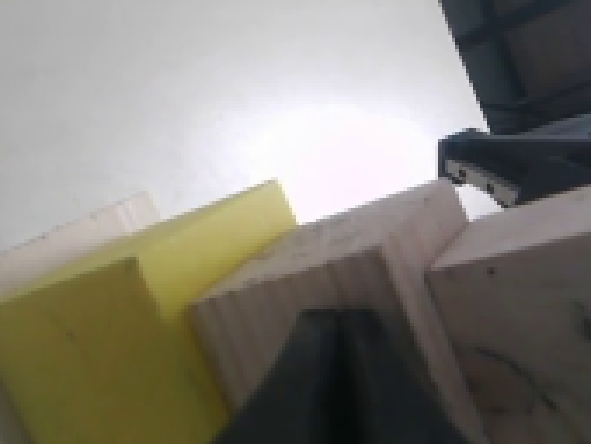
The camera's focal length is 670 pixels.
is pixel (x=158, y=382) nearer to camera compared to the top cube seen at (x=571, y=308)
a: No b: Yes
a
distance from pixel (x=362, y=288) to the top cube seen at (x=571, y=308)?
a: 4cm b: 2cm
a
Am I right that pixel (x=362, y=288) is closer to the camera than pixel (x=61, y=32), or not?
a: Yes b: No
a
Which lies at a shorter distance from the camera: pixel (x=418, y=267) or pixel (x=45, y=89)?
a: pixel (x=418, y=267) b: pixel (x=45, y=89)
a
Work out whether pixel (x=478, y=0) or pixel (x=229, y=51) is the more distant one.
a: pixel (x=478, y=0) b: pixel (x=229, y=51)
a
